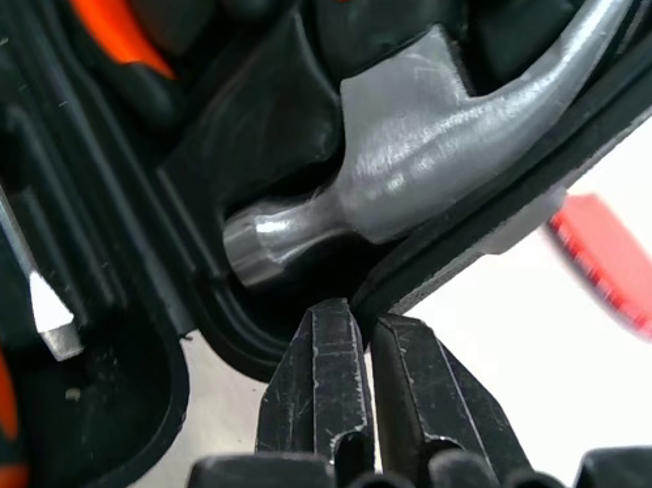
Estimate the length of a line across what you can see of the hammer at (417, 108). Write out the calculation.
Real size ≈ 3.3 cm
Endpoints: (387, 58), (469, 193)
Apparent size = √((469 − 387)² + (193 − 58)²) = 158 px
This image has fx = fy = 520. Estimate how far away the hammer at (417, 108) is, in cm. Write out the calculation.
Depth = focal length × real size / apparent size = 520 × 3.3 / 158 = 10.9 cm
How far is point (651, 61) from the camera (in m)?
0.086
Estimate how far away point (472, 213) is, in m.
0.100
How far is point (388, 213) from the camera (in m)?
0.108
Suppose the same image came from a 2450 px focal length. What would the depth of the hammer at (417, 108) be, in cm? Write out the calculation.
Depth = focal length × real size / apparent size = 2450 × 3.3 / 158 = 51.2 cm
